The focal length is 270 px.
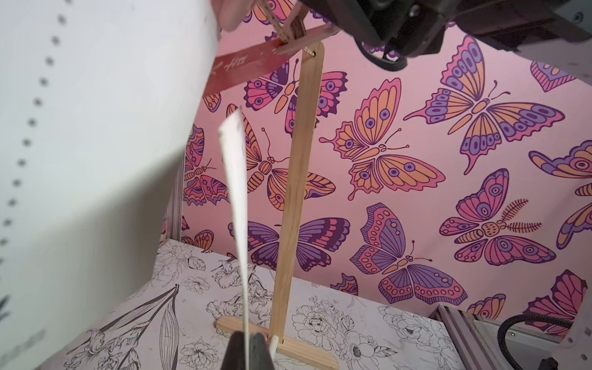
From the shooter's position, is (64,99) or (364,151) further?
(364,151)

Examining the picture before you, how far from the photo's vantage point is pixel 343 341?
54.1cm

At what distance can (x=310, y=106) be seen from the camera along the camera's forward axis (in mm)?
360

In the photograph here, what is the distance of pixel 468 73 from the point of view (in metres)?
0.594

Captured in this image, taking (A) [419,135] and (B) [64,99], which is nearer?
(B) [64,99]

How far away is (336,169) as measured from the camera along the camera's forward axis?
0.678 metres

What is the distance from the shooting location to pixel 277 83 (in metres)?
0.648

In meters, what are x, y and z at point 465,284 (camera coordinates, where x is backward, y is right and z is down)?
(-0.695, 0.382, 0.217)

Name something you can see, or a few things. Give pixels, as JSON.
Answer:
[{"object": "held postcard", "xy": [235, 167]}, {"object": "red postcard", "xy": [243, 67]}]

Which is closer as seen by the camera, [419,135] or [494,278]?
[419,135]

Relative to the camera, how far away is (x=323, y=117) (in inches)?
25.69

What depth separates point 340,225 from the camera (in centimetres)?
71.0

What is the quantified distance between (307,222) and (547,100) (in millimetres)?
502

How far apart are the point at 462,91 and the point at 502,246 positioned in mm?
322

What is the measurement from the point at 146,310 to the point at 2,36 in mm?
571

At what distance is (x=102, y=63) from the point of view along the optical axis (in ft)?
0.186

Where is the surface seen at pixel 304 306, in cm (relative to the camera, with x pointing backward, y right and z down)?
(-60.8, 1.5, 25.5)

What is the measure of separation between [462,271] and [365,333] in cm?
28.0
